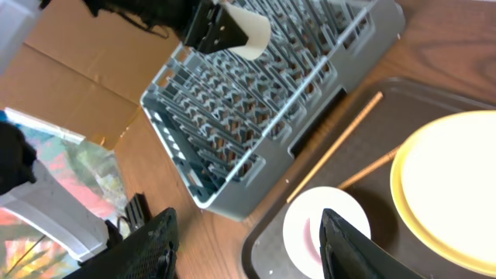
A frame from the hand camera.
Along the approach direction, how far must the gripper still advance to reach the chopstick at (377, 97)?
0.334 m
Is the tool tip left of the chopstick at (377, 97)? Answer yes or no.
Yes
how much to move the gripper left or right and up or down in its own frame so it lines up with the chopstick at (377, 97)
Right by 0.216 m, then down by 0.039 m
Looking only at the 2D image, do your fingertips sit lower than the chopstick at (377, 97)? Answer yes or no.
Yes
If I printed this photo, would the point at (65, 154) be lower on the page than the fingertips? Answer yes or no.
No
